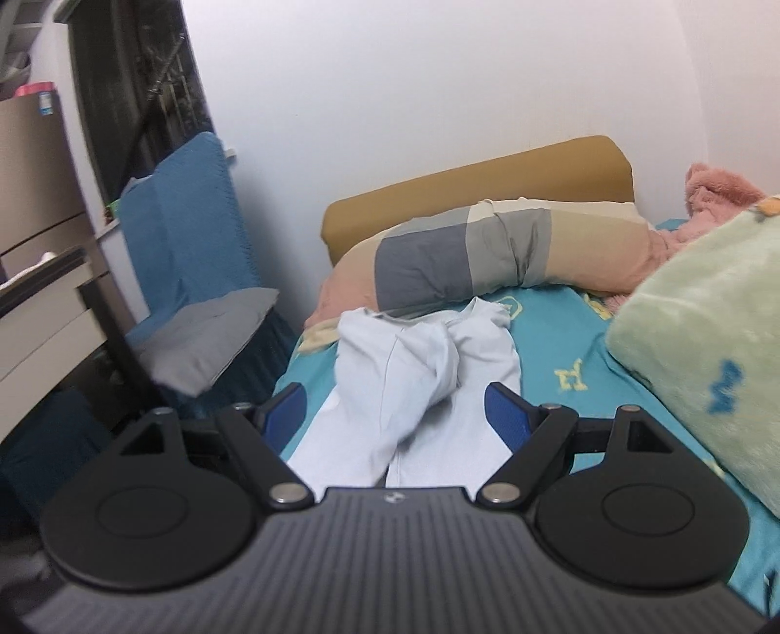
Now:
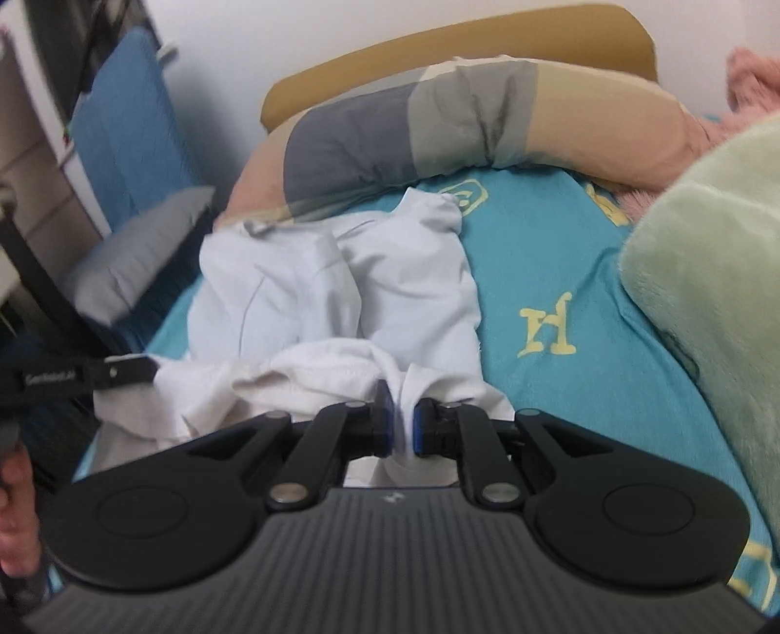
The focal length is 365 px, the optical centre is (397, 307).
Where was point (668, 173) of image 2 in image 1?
[636, 281]
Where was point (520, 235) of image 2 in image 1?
[548, 331]
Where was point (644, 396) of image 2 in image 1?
[624, 403]
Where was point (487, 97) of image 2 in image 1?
[519, 239]
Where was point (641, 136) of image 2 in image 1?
[619, 257]
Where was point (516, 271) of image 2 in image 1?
[548, 352]
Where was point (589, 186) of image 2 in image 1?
[585, 295]
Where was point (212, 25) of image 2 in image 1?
[271, 139]
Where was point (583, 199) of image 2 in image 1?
[582, 305]
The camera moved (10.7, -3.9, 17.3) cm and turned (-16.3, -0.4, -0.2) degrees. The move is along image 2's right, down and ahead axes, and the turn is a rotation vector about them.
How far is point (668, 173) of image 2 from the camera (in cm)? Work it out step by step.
Match in image 1: (636, 281)
Lens distortion: too large to triangulate
Estimated depth ≈ 26.3 cm
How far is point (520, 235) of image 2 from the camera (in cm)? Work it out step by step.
Match in image 1: (548, 331)
Lens distortion: too large to triangulate
Estimated depth ≈ 28.2 cm
